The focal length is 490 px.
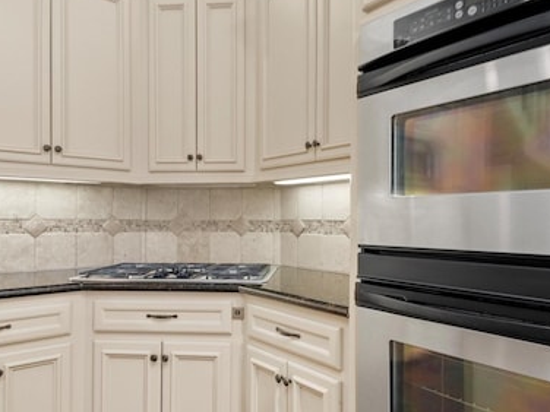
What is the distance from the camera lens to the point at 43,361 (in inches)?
76.2

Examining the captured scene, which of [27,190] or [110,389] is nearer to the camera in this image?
[110,389]

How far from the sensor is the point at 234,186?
2.64 meters

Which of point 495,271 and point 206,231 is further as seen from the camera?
point 206,231

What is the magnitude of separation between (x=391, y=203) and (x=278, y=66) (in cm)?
126

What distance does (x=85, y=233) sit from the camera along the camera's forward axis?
2585 millimetres

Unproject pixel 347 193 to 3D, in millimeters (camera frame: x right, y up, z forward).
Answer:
(339, 56, 2274)

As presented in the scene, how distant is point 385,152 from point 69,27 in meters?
1.75

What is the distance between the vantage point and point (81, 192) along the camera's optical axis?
2.58 metres

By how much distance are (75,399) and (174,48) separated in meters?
1.64

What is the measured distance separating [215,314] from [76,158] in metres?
0.97

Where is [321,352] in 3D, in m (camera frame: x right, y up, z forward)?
(0.15, -0.48, 1.58)

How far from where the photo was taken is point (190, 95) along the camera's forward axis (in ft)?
7.82

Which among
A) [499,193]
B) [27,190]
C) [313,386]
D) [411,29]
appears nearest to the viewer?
[499,193]

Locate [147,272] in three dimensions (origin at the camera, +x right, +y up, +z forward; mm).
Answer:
(-616, -324, 2368)

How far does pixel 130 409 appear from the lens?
6.66 ft

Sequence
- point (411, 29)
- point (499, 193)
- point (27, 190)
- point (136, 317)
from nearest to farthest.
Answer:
point (499, 193), point (411, 29), point (136, 317), point (27, 190)

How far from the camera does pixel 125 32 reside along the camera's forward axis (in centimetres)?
237

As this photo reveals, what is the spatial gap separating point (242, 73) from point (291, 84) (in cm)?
34

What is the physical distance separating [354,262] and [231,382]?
102 centimetres

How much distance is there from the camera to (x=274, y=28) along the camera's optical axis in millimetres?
2221

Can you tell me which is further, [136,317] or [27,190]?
[27,190]

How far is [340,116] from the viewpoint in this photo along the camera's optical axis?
1.87m
